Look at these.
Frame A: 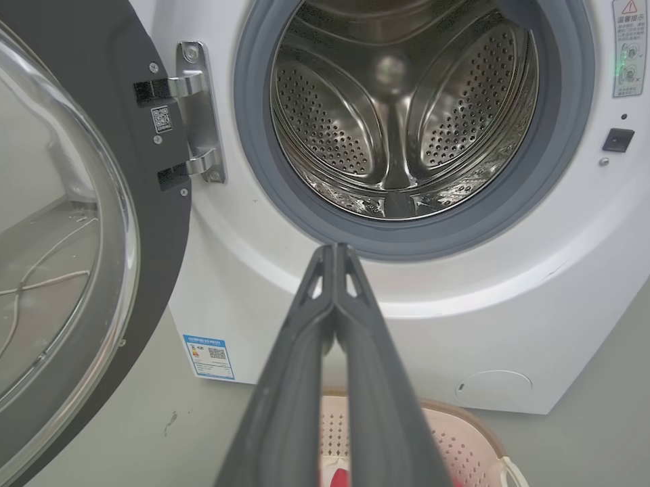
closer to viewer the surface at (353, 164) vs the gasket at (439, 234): The gasket at (439, 234)
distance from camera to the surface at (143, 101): 283 mm
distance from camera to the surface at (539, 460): 500 mm
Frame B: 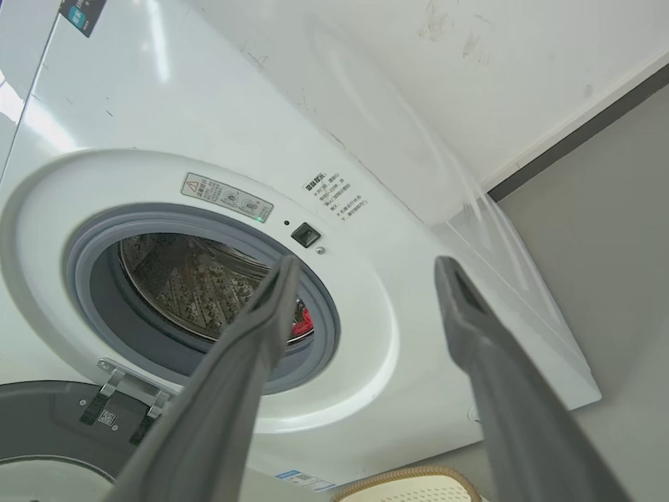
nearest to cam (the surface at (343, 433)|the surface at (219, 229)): The surface at (219, 229)
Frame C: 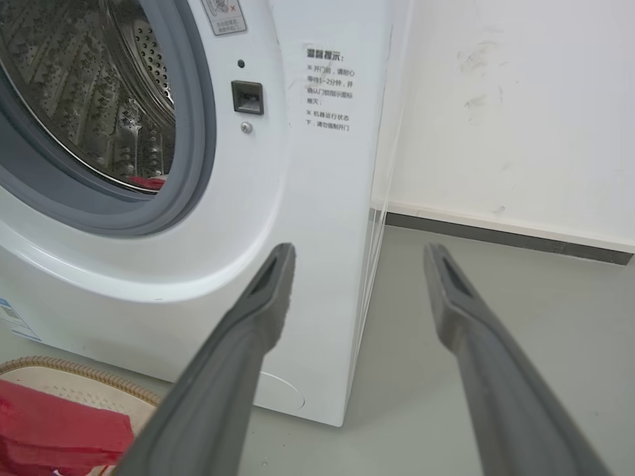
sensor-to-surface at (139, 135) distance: 671 mm
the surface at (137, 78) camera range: 696 mm
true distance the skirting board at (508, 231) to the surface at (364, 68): 812 mm
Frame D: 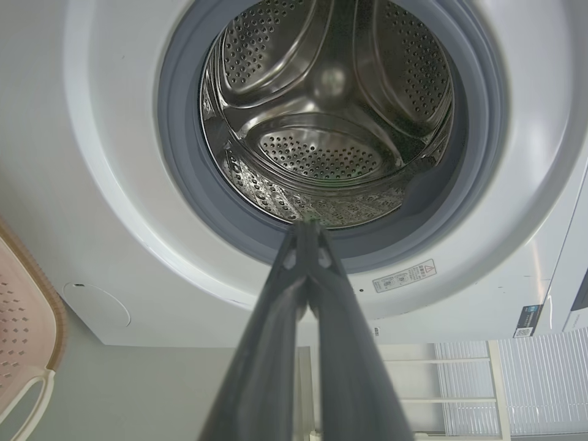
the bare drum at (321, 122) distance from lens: 683 mm
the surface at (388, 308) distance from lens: 412 mm
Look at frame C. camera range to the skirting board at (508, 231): 833 mm
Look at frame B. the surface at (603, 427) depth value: 441 mm
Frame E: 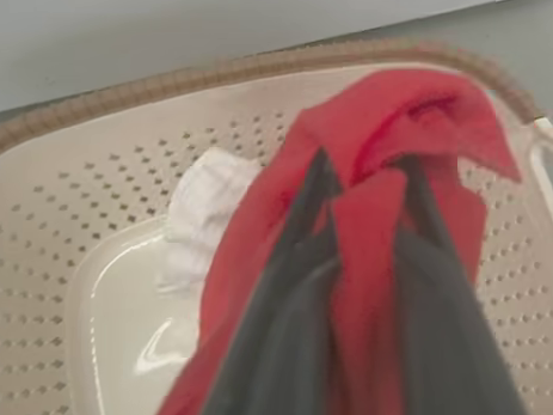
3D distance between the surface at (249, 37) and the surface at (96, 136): 135 mm
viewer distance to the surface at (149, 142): 324 mm
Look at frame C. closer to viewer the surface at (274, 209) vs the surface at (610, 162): The surface at (274, 209)
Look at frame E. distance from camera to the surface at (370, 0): 374 mm
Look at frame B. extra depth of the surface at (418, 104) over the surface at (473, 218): 306 mm
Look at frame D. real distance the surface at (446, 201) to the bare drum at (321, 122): 431 mm
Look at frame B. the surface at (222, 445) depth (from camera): 63 mm
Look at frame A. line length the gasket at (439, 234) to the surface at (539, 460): 416 mm
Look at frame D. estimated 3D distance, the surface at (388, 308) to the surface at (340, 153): 429 mm
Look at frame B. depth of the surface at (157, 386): 570 mm
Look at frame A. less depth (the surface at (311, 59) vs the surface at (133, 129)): The surface at (133, 129)
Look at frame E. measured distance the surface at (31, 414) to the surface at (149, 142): 161 mm
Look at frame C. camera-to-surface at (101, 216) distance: 377 mm
